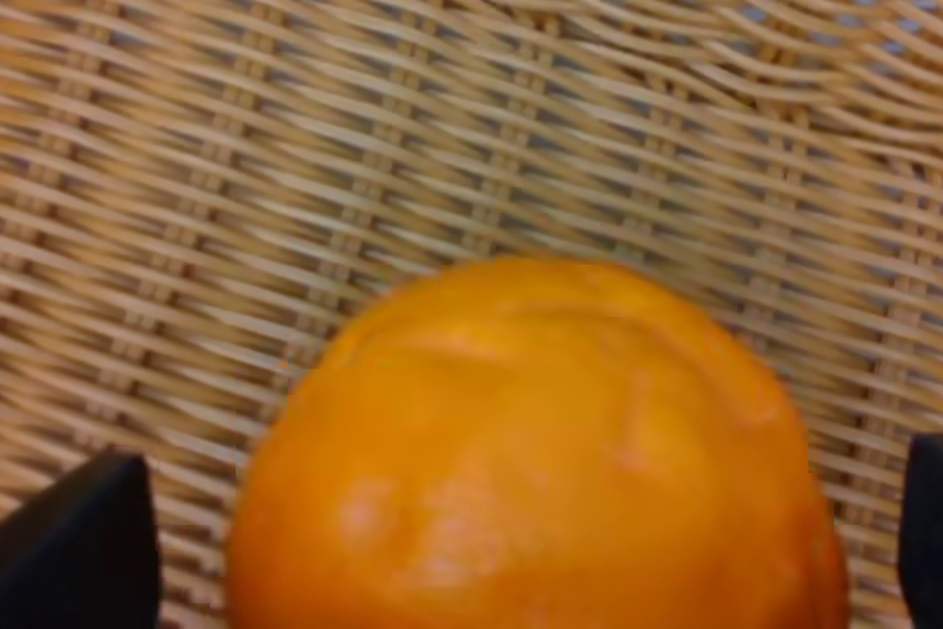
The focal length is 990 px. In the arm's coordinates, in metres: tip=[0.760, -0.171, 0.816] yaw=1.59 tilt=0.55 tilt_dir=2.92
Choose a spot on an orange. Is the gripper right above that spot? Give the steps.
Orange: pixel (534, 442)
Spot straight below the gripper: (520, 487)
Error right in the image ≈ -0.003 m
Error up in the image ≈ 0.006 m
Image right, in the arm's axes = (cos(yaw), sin(yaw)) = (cos(1.59), sin(1.59)) = (-0.019, 1.000)
Image up, in the arm's axes = (-sin(yaw), cos(yaw)) = (-1.000, -0.019)
Move = error right * image right + error up * image up = -0.003 * (-0.019, 1.000) + 0.006 * (-1.000, -0.019) = (-0.006, -0.003) m
Target = tip + move = (0.760, -0.171) + (-0.006, -0.003) = (0.754, -0.174) m
Length of the move = sqrt((-0.006)^2 + (-0.003)^2) = 0.007 m
Lined up (within 0.02 m)? 0.007 < 0.02, so yes
